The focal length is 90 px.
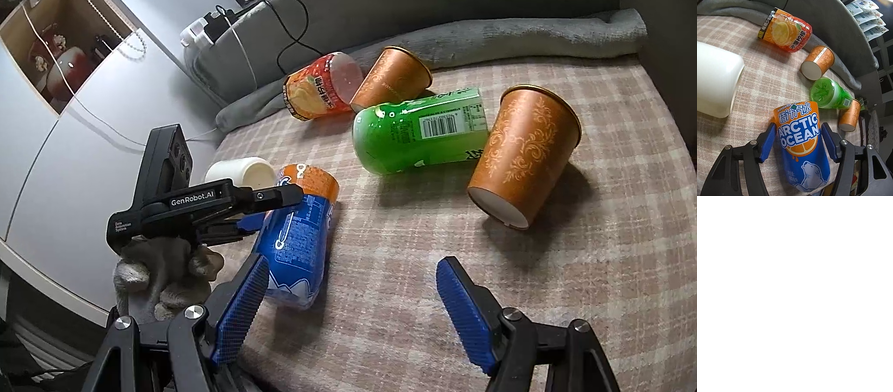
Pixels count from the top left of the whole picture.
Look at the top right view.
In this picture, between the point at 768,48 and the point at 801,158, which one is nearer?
the point at 801,158

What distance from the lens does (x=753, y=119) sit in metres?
0.121

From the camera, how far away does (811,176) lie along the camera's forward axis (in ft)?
0.249

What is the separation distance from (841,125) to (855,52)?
0.296 meters

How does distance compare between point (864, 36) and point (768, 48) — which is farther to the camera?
point (864, 36)

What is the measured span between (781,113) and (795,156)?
2.09 inches

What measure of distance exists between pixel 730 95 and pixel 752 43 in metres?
0.150

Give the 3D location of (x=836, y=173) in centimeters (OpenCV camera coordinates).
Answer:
(11.8, 22.2, 18.2)

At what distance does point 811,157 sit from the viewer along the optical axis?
8.6 centimetres

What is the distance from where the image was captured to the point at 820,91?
0.186m

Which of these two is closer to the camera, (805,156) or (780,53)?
(805,156)

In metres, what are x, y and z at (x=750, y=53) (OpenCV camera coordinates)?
(-0.085, -0.084, 0.148)

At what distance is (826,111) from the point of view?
23.4cm

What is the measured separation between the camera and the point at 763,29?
0.130m

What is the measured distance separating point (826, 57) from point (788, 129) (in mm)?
183

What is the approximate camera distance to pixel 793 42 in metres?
0.158

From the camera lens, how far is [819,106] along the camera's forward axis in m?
0.183
